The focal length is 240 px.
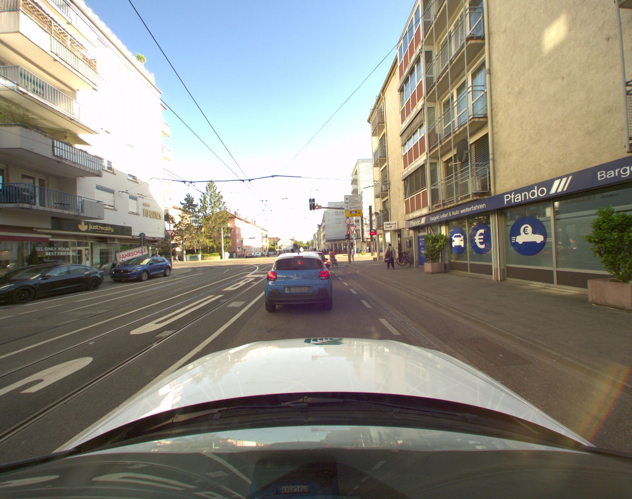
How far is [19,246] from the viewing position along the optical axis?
12.8m

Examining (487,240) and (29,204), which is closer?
(487,240)

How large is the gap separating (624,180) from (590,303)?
252cm

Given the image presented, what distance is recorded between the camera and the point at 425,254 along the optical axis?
11572 millimetres

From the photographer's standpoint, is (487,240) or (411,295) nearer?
(411,295)

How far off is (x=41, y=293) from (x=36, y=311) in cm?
383

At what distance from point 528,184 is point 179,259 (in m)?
73.4

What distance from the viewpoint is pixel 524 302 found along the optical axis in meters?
5.35

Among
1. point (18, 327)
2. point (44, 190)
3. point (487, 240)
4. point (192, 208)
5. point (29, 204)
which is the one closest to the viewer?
point (18, 327)

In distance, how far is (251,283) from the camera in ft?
37.6

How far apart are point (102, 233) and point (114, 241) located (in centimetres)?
160

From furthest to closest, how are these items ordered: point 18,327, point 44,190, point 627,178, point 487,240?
point 44,190 → point 487,240 → point 18,327 → point 627,178

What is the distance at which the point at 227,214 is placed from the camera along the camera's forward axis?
62.3m

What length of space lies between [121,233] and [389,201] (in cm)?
2139

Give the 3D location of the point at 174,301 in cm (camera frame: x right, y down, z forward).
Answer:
(-468, 170, 757)

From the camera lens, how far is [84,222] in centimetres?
1554

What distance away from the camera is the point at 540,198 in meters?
6.25

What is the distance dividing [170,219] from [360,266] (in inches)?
2303

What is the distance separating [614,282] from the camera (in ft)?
14.6

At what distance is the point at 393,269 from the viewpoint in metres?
14.2

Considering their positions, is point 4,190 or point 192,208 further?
point 192,208

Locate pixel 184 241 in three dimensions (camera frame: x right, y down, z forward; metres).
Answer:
(-33.13, -1.51, 57.62)

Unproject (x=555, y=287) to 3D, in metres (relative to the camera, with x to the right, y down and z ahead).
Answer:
(6.36, 1.06, 6.40)
